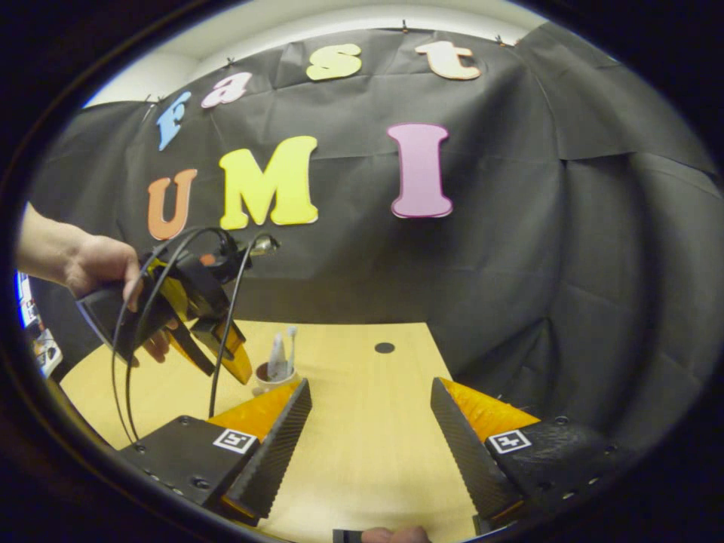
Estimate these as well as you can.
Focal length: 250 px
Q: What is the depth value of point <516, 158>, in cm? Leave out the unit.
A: 53.4
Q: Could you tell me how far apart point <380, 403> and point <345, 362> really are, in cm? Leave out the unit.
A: 15.8
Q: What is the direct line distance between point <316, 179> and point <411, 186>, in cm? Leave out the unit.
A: 27.1
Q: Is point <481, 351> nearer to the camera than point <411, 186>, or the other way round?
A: point <411, 186>
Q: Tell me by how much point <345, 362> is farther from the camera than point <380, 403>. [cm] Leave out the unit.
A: 13.5
